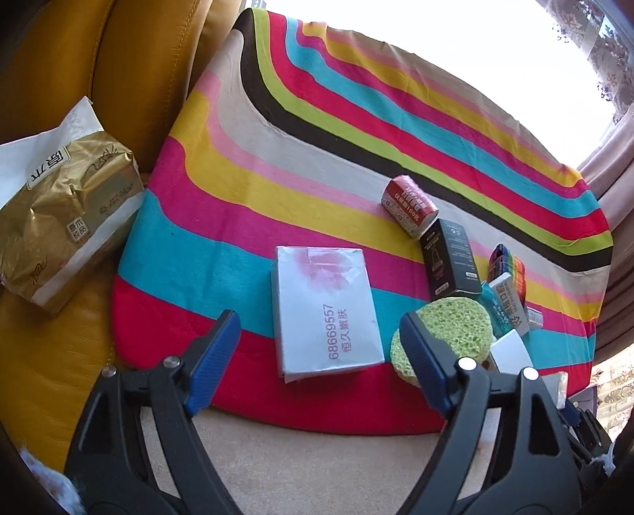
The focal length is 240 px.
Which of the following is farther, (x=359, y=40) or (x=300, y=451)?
(x=359, y=40)

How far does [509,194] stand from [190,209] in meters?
0.57

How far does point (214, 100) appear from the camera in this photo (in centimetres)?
17.5

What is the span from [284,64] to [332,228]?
277mm

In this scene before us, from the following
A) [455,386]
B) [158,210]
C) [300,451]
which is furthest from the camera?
[158,210]

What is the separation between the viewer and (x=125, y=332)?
0.422 feet

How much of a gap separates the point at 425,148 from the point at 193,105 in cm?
38.5

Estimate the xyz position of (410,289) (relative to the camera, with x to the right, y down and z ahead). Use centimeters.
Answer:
(8.6, 3.9, 21.9)

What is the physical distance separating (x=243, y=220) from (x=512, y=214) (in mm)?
492

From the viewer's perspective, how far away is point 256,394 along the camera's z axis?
139 mm

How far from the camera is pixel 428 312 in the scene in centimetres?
15.7

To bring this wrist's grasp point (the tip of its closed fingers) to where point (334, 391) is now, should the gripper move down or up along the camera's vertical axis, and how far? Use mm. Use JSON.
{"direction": "down", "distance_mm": 68}

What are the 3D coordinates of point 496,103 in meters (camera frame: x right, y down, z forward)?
(0.435, -0.358, 0.405)

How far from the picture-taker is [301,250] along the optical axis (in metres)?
0.17

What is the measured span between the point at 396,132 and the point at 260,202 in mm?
296

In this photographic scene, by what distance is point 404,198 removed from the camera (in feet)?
0.78

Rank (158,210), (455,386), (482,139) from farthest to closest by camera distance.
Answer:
(482,139), (158,210), (455,386)

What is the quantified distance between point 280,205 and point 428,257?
6.24 inches

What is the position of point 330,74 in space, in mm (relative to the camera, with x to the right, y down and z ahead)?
(17, -308, 353)

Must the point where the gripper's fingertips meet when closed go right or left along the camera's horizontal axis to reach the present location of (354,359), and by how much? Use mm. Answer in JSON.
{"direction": "right", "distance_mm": 21}

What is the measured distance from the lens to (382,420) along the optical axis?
14.6 centimetres

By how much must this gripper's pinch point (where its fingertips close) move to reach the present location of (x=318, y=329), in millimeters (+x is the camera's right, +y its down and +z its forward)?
(-1, 14, 11)

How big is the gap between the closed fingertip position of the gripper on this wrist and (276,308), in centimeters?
3.7

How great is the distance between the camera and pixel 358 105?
36.6 centimetres

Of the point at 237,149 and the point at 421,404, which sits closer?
the point at 421,404

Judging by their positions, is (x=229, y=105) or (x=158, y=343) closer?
(x=158, y=343)

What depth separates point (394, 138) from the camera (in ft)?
1.22
